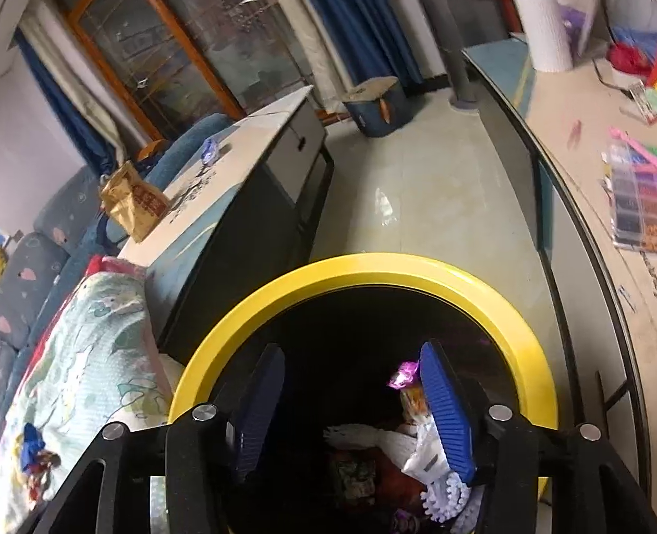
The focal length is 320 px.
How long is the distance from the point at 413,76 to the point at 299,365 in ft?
5.971

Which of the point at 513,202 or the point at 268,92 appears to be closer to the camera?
the point at 513,202

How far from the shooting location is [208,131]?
6.155ft

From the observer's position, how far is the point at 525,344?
0.170 metres

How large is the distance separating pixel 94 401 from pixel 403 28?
2.001m

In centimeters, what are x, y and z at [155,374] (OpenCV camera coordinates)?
(-19.1, 11.5, 30.0)

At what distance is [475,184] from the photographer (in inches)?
40.09

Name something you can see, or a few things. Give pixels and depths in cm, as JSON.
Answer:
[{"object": "paper roll", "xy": [546, 32], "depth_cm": 41.8}, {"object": "wrapper", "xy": [210, 152], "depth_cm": 111.6}, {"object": "low cabinet", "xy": [244, 162], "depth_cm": 94.9}, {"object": "brown bag", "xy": [132, 204], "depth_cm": 94.0}, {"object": "desk", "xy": [603, 216], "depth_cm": 25.2}]

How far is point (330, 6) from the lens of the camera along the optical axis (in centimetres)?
131.1

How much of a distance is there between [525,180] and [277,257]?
718 millimetres

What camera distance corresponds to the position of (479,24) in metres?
1.027

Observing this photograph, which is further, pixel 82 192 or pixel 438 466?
pixel 82 192

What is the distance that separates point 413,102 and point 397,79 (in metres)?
0.286

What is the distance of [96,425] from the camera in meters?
0.221

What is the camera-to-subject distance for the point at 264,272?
91.1cm

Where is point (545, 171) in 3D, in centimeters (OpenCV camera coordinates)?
(32.9, -14.9, 39.5)

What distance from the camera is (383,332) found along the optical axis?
29.7 centimetres

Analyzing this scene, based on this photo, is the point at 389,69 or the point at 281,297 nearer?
the point at 281,297
